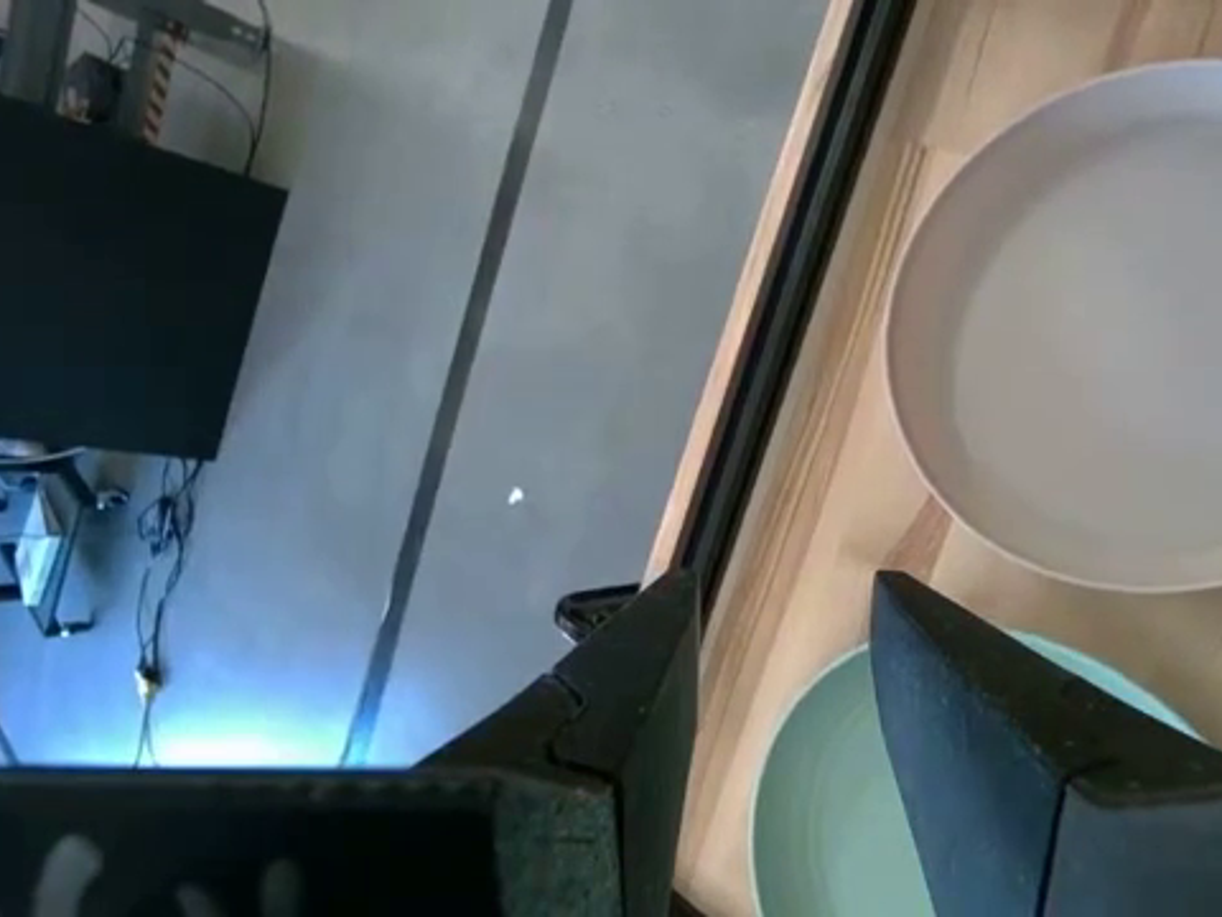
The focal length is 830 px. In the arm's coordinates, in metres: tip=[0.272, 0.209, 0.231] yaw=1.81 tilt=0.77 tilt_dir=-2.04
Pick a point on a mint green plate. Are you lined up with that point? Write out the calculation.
Mint green plate: at (831, 841)
Spot straight below the gripper: (1132, 580)
Gap right in the picture ≈ -0.127 m
Gap up in the picture ≈ -0.112 m
Picture right, in the arm's axes = (cos(yaw), sin(yaw)) = (cos(1.81), sin(1.81)) = (-0.237, 0.972)
Picture up, in the arm's axes = (-sin(yaw), cos(yaw)) = (-0.972, -0.237)
Move = gap right * picture right + gap up * picture up = -0.127 * (-0.237, 0.972) + (-0.112) * (-0.972, -0.237) = (0.139, -0.097) m
New position = tip + move = (0.272, 0.209) + (0.139, -0.097) = (0.411, 0.112) m
Length of the move = sqrt(0.139^2 + (-0.097)^2) = 0.169 m
Lined up (within 0.02 m)? 0.169 >= 0.02, so no
